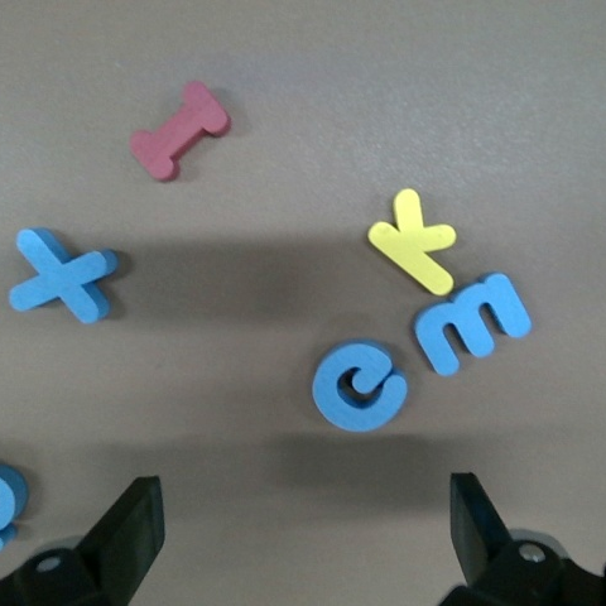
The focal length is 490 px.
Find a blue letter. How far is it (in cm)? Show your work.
Location: (364, 359)
Opposite edges: (332, 349), (383, 424)
Apparent span = sqrt((383 - 332)**2 + (424 - 349)**2) = 91 px
Physical span ~ 3.3 cm
Distance = focal length * physical span / apparent span = 490 * 3.3 / 91 = 17.8 cm
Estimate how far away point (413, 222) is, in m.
0.158
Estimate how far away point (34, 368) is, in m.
0.178
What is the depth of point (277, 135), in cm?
16.1
